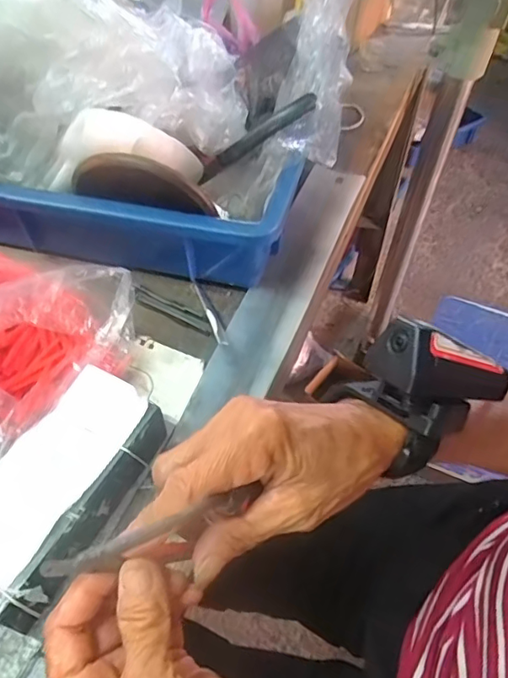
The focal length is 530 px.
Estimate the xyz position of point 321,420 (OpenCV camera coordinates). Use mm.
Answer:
(30, 37, 241)

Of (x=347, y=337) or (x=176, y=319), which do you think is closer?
(x=176, y=319)

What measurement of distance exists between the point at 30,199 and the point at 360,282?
994 mm

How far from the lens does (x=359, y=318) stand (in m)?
1.312

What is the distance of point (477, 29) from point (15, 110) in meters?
0.475

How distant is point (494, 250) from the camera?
4.687 ft

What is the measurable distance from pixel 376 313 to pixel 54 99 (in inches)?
30.28

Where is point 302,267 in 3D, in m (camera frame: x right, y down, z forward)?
(0.043, -0.062, 0.480)

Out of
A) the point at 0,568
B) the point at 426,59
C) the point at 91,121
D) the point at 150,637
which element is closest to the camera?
the point at 150,637

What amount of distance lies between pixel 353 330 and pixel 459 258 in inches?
15.05

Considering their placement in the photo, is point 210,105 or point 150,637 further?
point 210,105

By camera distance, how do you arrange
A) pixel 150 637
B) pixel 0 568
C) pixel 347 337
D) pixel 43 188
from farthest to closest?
1. pixel 347 337
2. pixel 43 188
3. pixel 0 568
4. pixel 150 637

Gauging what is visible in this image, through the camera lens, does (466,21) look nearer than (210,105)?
No

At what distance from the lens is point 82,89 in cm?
33.3

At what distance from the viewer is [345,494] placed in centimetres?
23.8

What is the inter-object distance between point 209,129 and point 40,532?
335mm

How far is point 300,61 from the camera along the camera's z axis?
0.486 metres

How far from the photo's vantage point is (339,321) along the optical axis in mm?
1288

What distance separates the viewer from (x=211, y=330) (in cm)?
43.6

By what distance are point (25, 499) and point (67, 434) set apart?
0.046 metres

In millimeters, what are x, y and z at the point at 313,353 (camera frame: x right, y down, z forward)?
(128, 34, 1166)

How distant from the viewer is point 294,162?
426 millimetres

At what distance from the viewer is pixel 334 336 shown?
49.26 inches
